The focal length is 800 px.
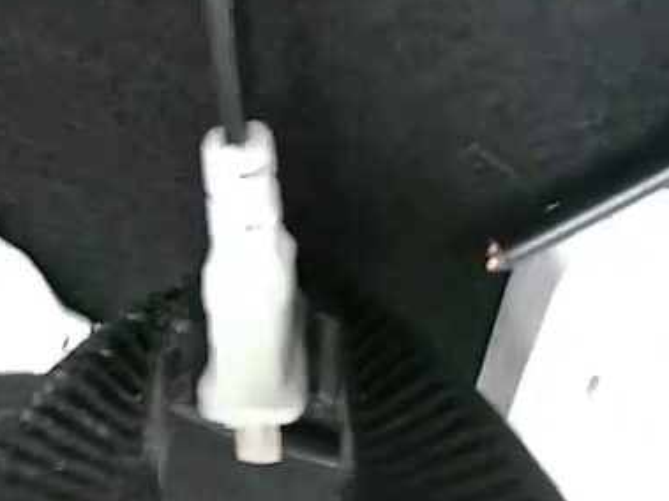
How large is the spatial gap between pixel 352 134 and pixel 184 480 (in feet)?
0.27

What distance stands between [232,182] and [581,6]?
0.05 meters

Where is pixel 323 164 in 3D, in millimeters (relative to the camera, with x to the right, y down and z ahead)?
(-1, -12, 112)

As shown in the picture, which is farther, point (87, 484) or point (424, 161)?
point (424, 161)

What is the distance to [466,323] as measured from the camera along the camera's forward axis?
131 mm

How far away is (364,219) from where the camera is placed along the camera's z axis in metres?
0.12

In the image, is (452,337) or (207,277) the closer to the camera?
(207,277)

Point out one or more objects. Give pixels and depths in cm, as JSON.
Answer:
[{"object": "outlet socket", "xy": [638, 355], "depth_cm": 10.7}, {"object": "white plug", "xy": [251, 261], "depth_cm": 10.6}]

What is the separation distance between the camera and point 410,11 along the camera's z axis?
0.321ft

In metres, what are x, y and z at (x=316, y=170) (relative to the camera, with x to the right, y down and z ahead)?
(-0.002, -0.011, 0.112)

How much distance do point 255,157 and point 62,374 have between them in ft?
0.12

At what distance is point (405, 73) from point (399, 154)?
0.01 meters

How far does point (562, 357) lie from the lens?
0.11 metres

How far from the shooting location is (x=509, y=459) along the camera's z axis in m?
0.09

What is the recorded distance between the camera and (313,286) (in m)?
0.12

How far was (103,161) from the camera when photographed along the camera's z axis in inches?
4.38

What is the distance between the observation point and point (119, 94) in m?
0.10

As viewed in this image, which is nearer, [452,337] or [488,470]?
[488,470]
